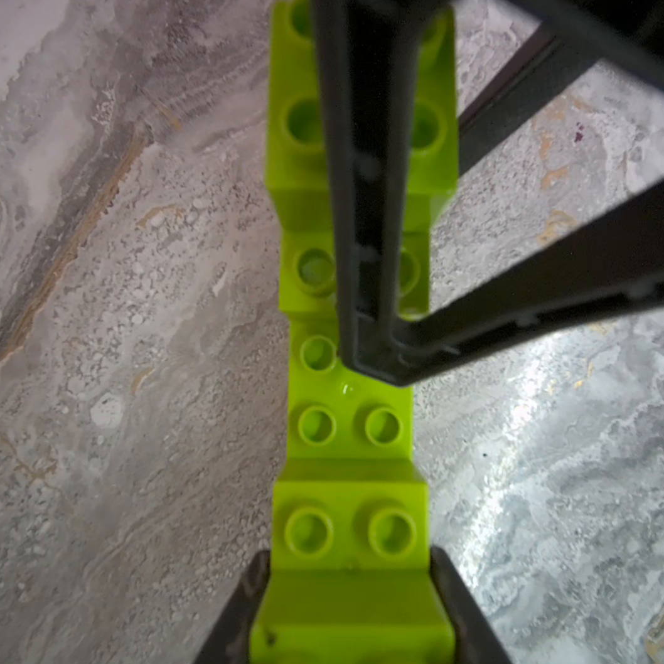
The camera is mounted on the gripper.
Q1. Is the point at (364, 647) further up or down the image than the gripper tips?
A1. Down

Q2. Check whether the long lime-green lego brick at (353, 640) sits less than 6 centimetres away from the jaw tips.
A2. Yep

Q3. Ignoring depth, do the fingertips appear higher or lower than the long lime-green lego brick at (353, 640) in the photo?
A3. Higher

